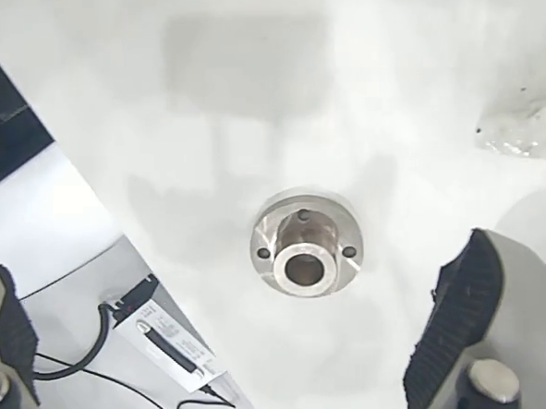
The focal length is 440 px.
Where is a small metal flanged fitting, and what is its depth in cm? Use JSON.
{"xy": [308, 244], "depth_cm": 20.4}
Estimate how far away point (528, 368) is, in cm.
8.0
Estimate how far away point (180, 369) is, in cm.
99.8
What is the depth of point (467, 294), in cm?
9.5
